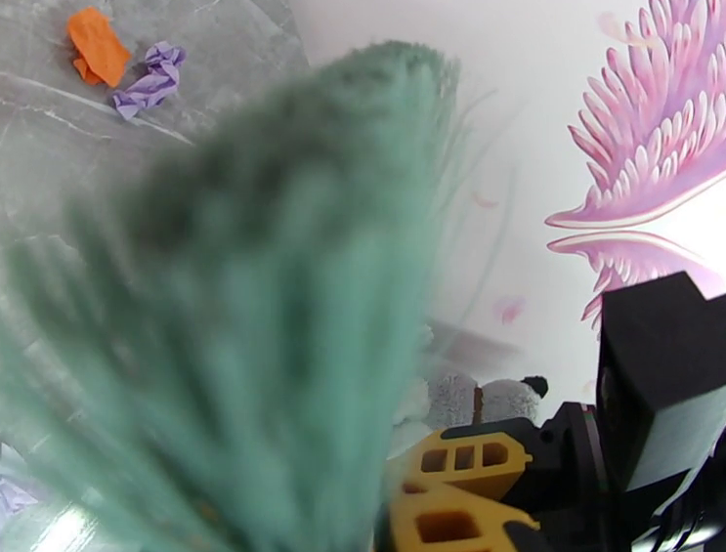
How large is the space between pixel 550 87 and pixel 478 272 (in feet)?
0.90

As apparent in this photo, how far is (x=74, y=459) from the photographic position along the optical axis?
0.18m

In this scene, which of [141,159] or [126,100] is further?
[141,159]

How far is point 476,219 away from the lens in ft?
1.73

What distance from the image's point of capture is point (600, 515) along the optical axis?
10.8cm

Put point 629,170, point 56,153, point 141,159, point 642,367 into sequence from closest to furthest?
point 642,367
point 56,153
point 141,159
point 629,170

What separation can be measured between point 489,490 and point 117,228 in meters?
0.25

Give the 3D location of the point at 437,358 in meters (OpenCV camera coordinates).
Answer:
(0.106, 0.117, 0.575)

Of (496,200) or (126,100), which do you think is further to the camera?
(496,200)

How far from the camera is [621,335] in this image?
0.08 m

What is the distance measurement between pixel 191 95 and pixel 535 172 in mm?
398

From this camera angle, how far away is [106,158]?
0.21m

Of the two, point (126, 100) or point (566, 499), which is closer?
point (566, 499)

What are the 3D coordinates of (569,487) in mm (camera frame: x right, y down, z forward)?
(79, 80, 125)

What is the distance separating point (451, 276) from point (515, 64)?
0.31m

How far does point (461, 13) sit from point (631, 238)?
14.21 inches

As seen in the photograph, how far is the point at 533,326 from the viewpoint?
22.73 inches

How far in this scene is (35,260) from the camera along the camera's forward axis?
17.1 centimetres

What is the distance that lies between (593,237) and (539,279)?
100 millimetres

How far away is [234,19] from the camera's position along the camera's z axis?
12.54 inches

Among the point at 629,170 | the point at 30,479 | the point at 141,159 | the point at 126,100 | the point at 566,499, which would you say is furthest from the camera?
the point at 629,170

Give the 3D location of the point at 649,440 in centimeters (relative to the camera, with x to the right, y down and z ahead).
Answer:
(6.5, 3.7, 6.9)

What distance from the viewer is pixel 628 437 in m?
0.08
